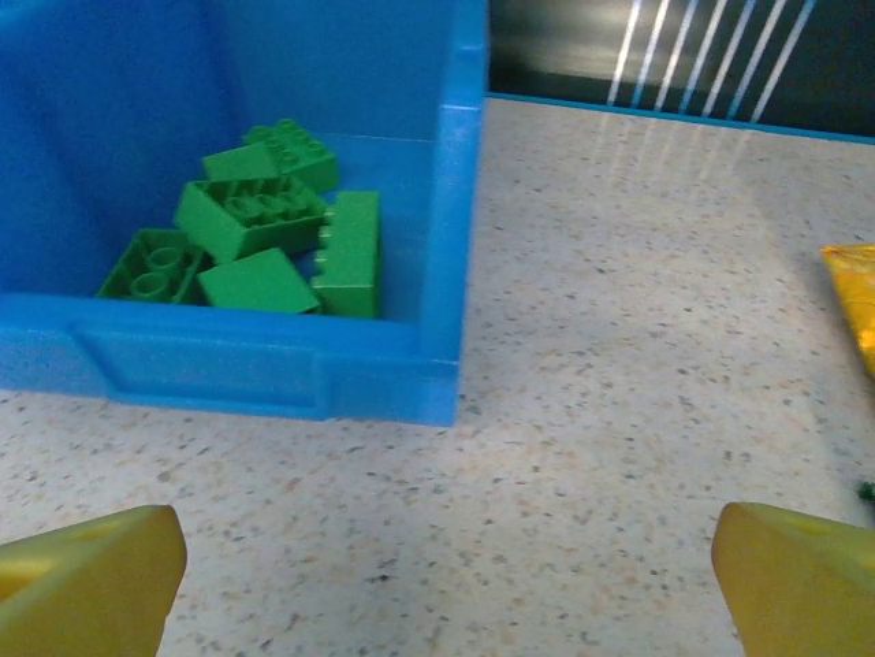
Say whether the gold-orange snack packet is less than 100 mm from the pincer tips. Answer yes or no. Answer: No.
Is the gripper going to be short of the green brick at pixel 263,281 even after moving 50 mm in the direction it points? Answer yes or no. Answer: Yes.
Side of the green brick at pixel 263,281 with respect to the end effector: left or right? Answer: Left.
